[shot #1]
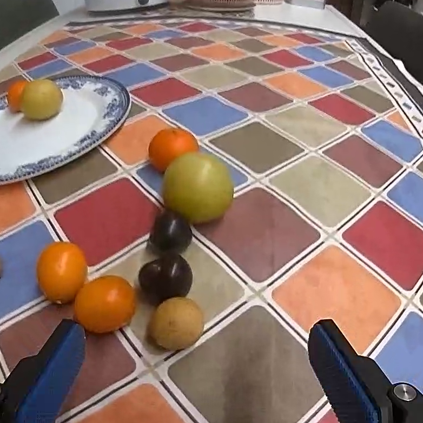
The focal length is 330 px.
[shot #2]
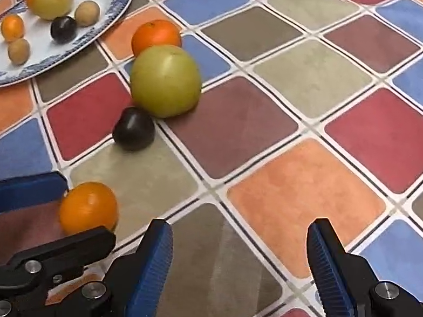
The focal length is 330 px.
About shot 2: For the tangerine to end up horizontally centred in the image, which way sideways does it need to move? right
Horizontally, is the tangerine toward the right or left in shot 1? left
